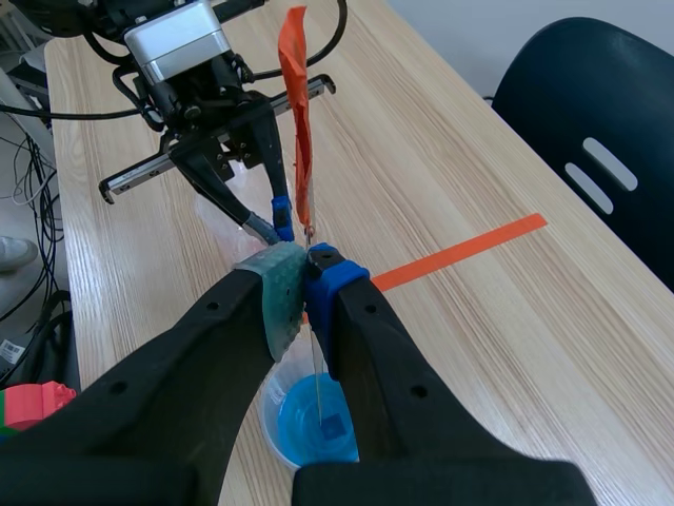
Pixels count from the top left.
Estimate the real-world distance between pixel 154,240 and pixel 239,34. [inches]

In the real scene, pixel 154,240 and pixel 239,34 are separated by 16.9in, point to point.

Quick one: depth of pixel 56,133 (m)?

Along the camera's viewing axis, pixel 56,133 is 0.582m out.

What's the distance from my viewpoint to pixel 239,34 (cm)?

Pixel 239,34 sits 70.9cm from the camera.

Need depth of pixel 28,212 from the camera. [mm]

Relative to the camera, pixel 28,212 sits at a depth of 1330mm.

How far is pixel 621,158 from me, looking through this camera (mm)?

The distance from the camera to pixel 621,158 is 611mm.

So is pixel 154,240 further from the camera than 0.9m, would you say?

No

